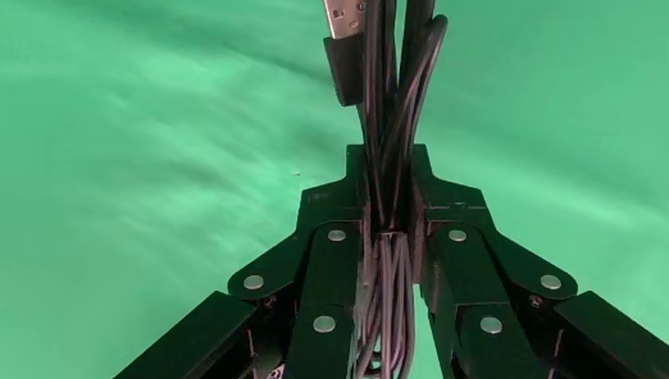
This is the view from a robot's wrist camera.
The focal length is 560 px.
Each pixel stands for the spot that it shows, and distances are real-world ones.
As the crow flies, pixel (615,345) to pixel (177,149) is 20.9 centimeters.
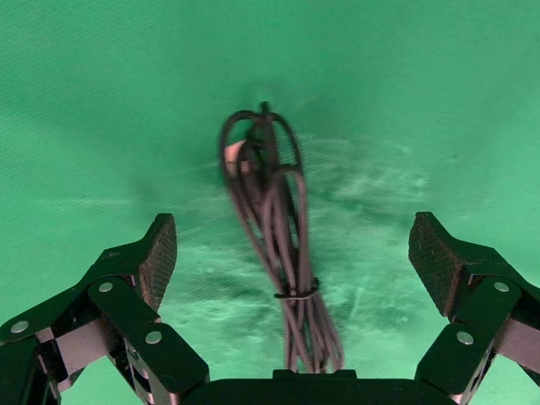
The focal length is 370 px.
As the crow flies, pixel (430,24) to pixel (288,74) is 5.4 centimeters.
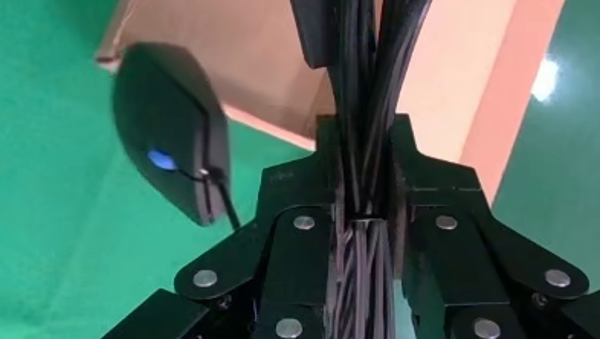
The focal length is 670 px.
As the crow flies, pixel (431,64) to pixel (223,300) is 48.0 centimeters.
